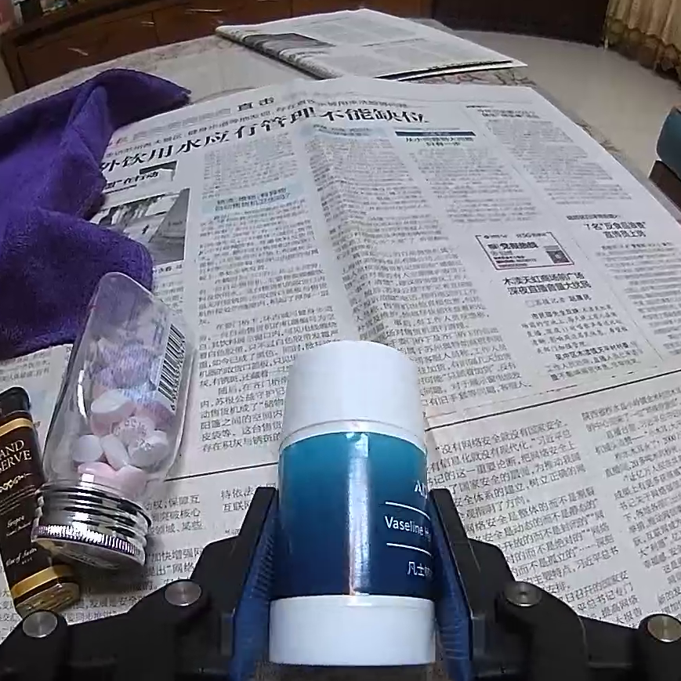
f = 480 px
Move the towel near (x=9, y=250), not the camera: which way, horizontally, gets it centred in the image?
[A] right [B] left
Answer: [A] right
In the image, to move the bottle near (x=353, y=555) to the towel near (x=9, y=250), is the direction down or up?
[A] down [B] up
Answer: [B] up
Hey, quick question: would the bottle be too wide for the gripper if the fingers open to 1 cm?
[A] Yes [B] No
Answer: [A] Yes
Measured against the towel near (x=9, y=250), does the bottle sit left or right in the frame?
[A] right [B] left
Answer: [A] right
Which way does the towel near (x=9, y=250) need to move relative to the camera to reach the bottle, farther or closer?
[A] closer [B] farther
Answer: [A] closer
